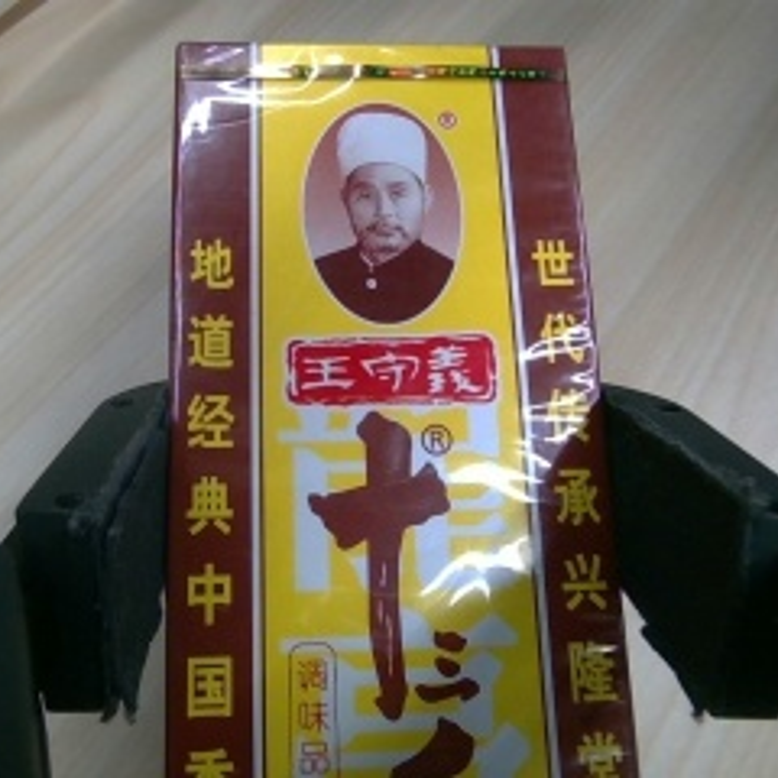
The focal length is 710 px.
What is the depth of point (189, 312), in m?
0.08
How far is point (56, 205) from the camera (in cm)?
15.7
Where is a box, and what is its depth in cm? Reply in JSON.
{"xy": [397, 627], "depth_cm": 7.6}
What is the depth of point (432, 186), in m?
0.09
